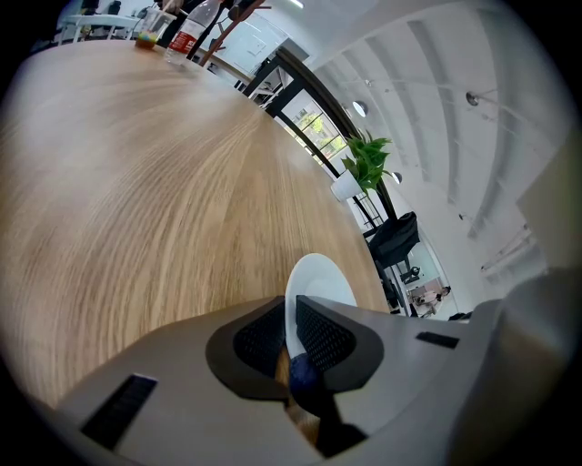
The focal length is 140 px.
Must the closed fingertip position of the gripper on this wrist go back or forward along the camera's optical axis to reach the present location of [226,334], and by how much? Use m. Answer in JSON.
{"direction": "back", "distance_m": 0.059}

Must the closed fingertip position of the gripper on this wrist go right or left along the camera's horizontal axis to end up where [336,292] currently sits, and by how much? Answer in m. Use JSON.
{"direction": "right", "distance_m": 0.051}

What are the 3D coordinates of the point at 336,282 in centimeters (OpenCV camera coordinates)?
(6.0, 6.8, 16.6)

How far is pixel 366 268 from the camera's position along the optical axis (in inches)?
14.54

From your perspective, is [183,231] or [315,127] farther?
[315,127]

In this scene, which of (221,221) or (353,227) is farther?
(353,227)

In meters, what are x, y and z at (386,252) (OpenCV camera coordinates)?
(0.803, 0.188, 1.002)

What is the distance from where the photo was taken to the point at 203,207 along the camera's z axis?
0.317 feet

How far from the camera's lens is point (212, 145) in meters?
0.135

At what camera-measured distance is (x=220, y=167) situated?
130mm

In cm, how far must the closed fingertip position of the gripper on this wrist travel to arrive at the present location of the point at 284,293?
1.7

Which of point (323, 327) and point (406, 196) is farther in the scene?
point (406, 196)

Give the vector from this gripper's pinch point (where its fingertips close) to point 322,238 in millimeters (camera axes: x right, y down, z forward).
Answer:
(49, -40, 123)

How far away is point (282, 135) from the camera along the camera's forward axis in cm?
40.1

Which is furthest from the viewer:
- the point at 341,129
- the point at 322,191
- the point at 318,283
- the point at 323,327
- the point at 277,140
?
the point at 341,129

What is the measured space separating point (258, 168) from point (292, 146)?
0.300m

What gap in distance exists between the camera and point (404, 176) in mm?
4196

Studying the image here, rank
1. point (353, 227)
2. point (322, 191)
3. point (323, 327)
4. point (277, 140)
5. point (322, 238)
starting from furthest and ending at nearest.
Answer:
point (353, 227)
point (322, 191)
point (277, 140)
point (322, 238)
point (323, 327)

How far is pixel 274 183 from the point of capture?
19.8 cm

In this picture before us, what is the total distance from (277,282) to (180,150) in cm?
15.3

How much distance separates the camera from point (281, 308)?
0.097m

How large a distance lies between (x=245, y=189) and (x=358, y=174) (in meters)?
0.437

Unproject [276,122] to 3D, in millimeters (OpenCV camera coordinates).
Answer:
(-49, -419, 454)

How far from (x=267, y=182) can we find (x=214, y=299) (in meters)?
0.158

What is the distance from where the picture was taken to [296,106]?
4.219m

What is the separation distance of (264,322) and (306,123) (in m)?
6.099

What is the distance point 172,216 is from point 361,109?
4322mm
